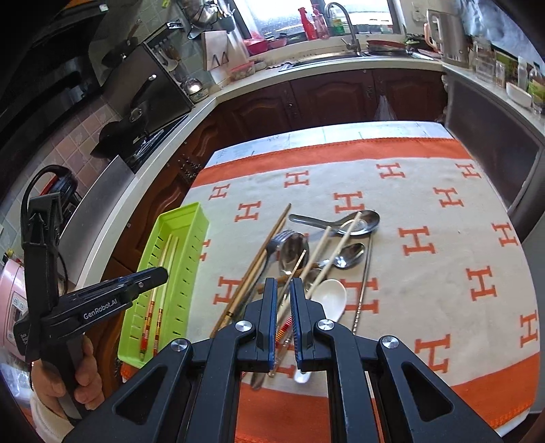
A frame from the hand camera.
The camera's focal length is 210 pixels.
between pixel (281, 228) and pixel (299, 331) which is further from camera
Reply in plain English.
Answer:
Pixel (281, 228) is the more distant one.
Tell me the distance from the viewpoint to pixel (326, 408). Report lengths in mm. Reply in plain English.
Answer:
It's roughly 158 mm from the lens.
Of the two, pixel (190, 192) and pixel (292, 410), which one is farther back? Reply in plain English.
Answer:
I'd go with pixel (190, 192).
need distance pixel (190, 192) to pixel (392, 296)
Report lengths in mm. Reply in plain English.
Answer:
That's roughly 486 mm.
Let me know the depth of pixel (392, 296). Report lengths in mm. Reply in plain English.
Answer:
Its depth is about 209 mm.
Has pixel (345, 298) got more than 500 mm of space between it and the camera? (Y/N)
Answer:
N.
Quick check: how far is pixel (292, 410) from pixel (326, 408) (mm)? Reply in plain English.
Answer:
Somewhere around 37 mm.
